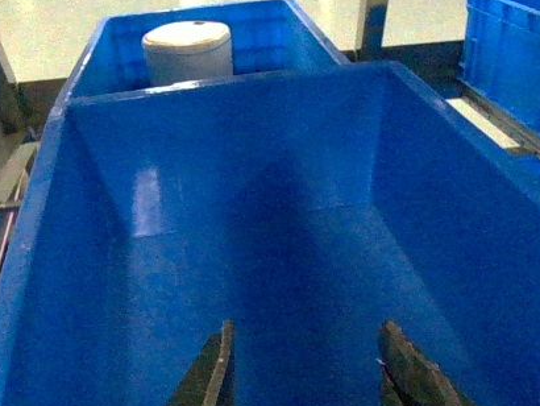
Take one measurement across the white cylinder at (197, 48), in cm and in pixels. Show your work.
True size ≈ 13.5 cm
Opposite edges: (145, 57), (230, 44)
Apparent size = √((230 − 145)² + (57 − 44)²) = 86 px
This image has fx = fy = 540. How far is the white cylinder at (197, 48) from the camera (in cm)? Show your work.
Depth = focal length × true size ÷ apparent size = 540 × 13.5 ÷ 86 = 84.8 cm
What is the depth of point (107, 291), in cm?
52.1
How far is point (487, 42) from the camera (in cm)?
89.3
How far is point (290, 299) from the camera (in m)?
0.528
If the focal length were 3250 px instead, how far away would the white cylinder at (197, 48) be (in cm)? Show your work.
Depth = focal length × true size ÷ apparent size = 3250 × 13.5 ÷ 86 = 510.2 cm
